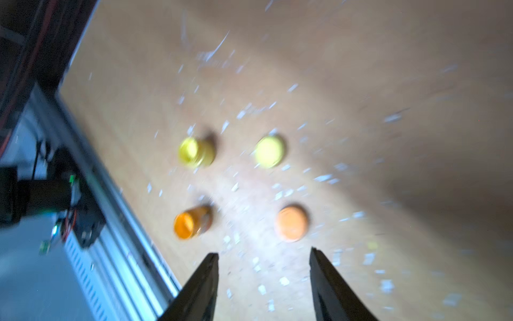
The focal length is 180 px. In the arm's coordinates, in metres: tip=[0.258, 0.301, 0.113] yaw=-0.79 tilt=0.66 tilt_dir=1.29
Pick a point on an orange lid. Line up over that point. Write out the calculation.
Orange lid: pixel (291, 223)
Spot straight below the gripper: (294, 220)
Error right in the picture ≈ -0.003 m
Error up in the picture ≈ -0.003 m
Picture right, in the arm's axes = (cos(yaw), sin(yaw)) = (cos(-0.79), sin(-0.79)) = (0.704, -0.710)
Picture up, in the arm's axes = (-sin(yaw), cos(yaw)) = (0.710, 0.704)
Move = error right · picture right + error up · picture up = -0.003 · (0.704, -0.710) + (-0.003) · (0.710, 0.704) = (-0.004, 0.000) m
New position = tip + move = (0.258, 0.301) + (-0.004, 0.000) = (0.254, 0.301) m
Length of the move = √((-0.004)² + 0.000²) = 0.004 m
Lined up already (within 0.02 m)? 0.004 < 0.02, so yes
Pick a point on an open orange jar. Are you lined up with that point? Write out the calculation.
Open orange jar: pixel (191, 222)
Spot straight below the gripper: (294, 220)
Error right in the picture ≈ -0.115 m
Error up in the picture ≈ -0.007 m
Picture right, in the arm's axes = (cos(yaw), sin(yaw)) = (cos(-0.79), sin(-0.79)) = (0.704, -0.710)
Picture up, in the arm's axes = (-sin(yaw), cos(yaw)) = (0.710, 0.704)
Move = error right · picture right + error up · picture up = -0.115 · (0.704, -0.710) + (-0.007) · (0.710, 0.704) = (-0.086, 0.077) m
New position = tip + move = (0.258, 0.301) + (-0.086, 0.077) = (0.172, 0.378) m
Length of the move = √((-0.086)² + 0.077²) = 0.115 m
Lined up (within 0.02 m)? 0.115 ≥ 0.02, so no
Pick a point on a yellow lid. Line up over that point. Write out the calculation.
Yellow lid: pixel (269, 151)
Spot straight below the gripper: (294, 220)
Error right in the picture ≈ -0.026 m
Error up in the picture ≈ 0.070 m
Picture right, in the arm's axes = (cos(yaw), sin(yaw)) = (cos(-0.79), sin(-0.79)) = (0.704, -0.710)
Picture up, in the arm's axes = (-sin(yaw), cos(yaw)) = (0.710, 0.704)
Move = error right · picture right + error up · picture up = -0.026 · (0.704, -0.710) + 0.070 · (0.710, 0.704) = (0.031, 0.068) m
New position = tip + move = (0.258, 0.301) + (0.031, 0.068) = (0.289, 0.369) m
Length of the move = √(0.031² + 0.068²) = 0.075 m
Lined up already (within 0.02 m)? 0.075 ≥ 0.02, so no
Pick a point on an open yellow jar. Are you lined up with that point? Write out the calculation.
Open yellow jar: pixel (195, 152)
Spot straight below the gripper: (294, 220)
Error right in the picture ≈ -0.113 m
Error up in the picture ≈ 0.070 m
Picture right, in the arm's axes = (cos(yaw), sin(yaw)) = (cos(-0.79), sin(-0.79)) = (0.704, -0.710)
Picture up, in the arm's axes = (-sin(yaw), cos(yaw)) = (0.710, 0.704)
Move = error right · picture right + error up · picture up = -0.113 · (0.704, -0.710) + 0.070 · (0.710, 0.704) = (-0.030, 0.130) m
New position = tip + move = (0.258, 0.301) + (-0.030, 0.130) = (0.228, 0.431) m
Length of the move = √((-0.030)² + 0.130²) = 0.133 m
Lined up (within 0.02 m)? 0.133 ≥ 0.02, so no
